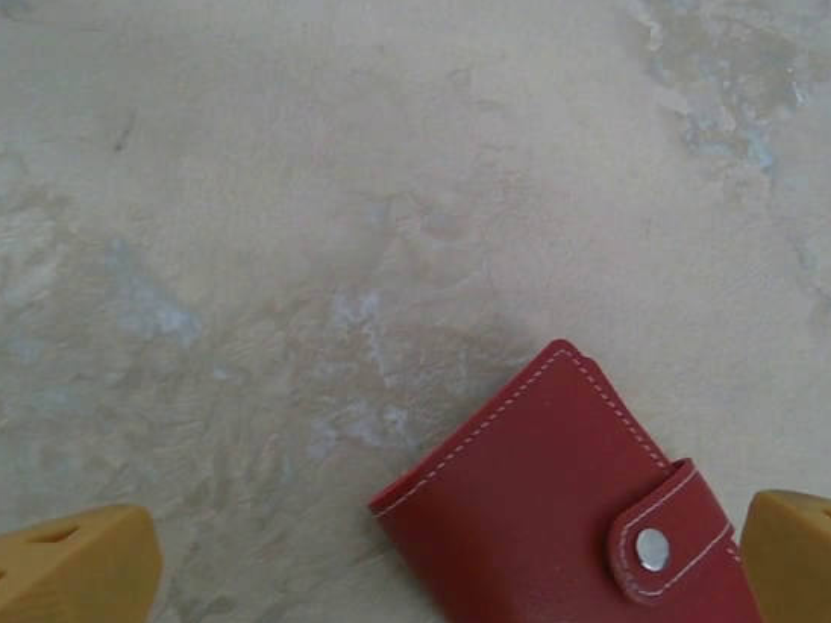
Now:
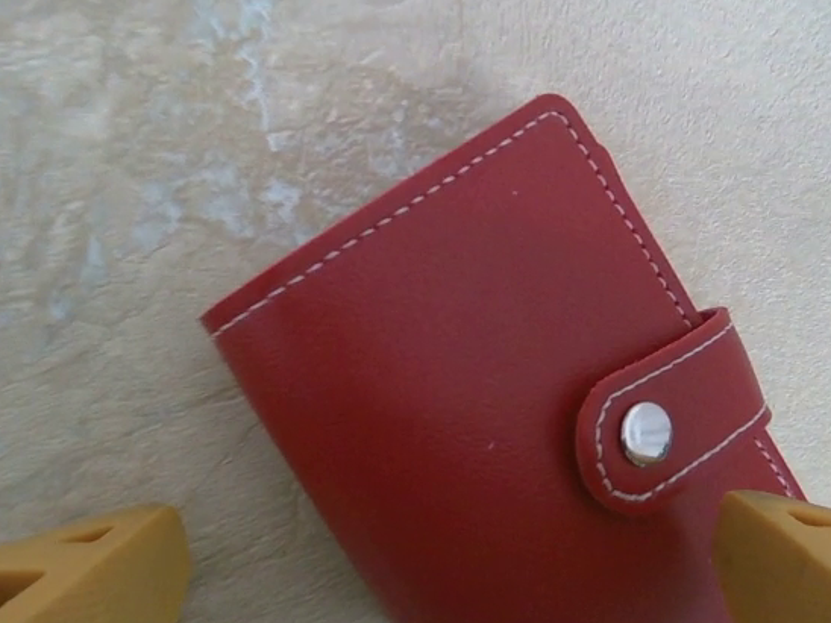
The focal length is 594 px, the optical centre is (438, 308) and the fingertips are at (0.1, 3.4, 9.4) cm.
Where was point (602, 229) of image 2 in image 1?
[603, 419]
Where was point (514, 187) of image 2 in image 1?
[547, 400]
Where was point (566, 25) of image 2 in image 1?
[557, 282]
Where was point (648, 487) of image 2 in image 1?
[660, 585]
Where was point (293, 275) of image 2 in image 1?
[428, 471]
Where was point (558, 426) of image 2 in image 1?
[597, 550]
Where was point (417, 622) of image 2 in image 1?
out of view
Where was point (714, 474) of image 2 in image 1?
[702, 574]
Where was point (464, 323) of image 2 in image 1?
[530, 489]
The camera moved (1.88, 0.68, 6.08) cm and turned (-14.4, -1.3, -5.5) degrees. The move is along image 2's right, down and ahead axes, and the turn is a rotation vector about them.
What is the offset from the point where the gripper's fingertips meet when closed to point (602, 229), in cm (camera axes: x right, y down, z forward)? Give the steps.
Match in image 1: (603, 419)
Lens distortion: small
With the camera's turn undone = (603, 419) rotated by (14.4, 1.3, 5.5) degrees = (610, 285)
Shift in y = 285 - 229 = 56 px
Pixels from centre = 285 - 308 = -23 px
Depth = (focal length * move down - pixels from centre * move ahead) / shift = (594 * 0.68 - (-23) * 6.08) / 56 = (403.92 - (-139.84)) / 56 = 543.76 / 56 = 9.7 cm
Right of the camera = (x - centre x) * depth / focal length = (602 - 438) * 9.7 / 594 = 2.7 cm
Down from the camera = (y - centre y) * depth / focal length = (229 - 308) * 9.7 / 594 = -1.3 cm
Offset = (right, down, depth) - fingertips = (2.7, -1.3, 9.7) - (0.1, 3.4, 9.4) = (2.6, -4.7, 0.3) cm
Is that point where the fingertips would close? no
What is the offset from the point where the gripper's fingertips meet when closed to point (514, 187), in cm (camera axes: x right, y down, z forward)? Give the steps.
Match in image 1: (547, 400)
Lens distortion: small
With the camera's turn undone = (547, 400) rotated by (14.4, 1.3, 5.5) degrees = (558, 261)
Shift in y = 261 - 187 = 74 px
Pixels from centre = 261 - 308 = -47 px
Depth = (focal length * move down - pixels from centre * move ahead) / shift = (594 * 0.68 - (-47) * 6.08) / 74 = (403.92 - (-285.76)) / 74 = 689.68 / 74 = 9.3 cm
Right of the camera = (x - centre x) * depth / focal length = (514 - 438) * 9.3 / 594 = 1.2 cm
Down from the camera = (y - centre y) * depth / focal length = (187 - 308) * 9.3 / 594 = -1.9 cm
Offset = (right, down, depth) - fingertips = (1.2, -1.9, 9.3) - (0.1, 3.4, 9.4) = (1.1, -5.3, -0.1) cm
Is that point where the fingertips would close? no
